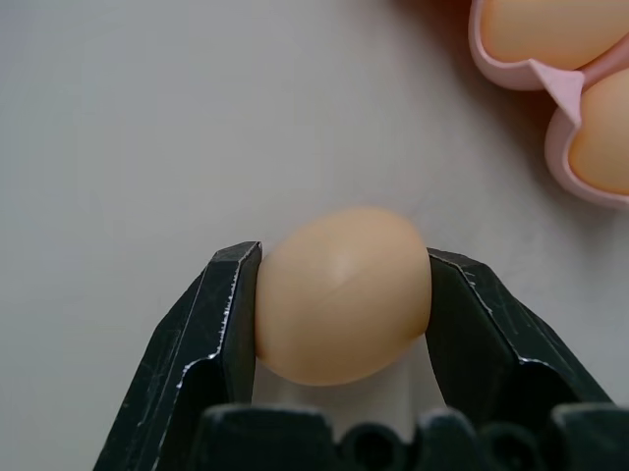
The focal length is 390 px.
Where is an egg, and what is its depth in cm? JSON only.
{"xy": [341, 293], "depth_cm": 7.6}
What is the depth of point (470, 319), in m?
0.071
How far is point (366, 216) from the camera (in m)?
0.085
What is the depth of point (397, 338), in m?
0.080
